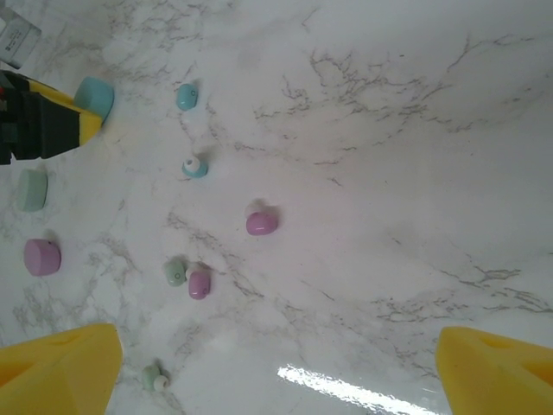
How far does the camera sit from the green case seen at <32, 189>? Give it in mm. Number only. 456
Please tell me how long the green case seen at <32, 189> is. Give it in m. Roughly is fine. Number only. 0.06
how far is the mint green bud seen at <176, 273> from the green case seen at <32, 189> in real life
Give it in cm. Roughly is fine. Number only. 32
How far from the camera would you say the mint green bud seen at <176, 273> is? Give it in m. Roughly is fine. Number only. 0.28
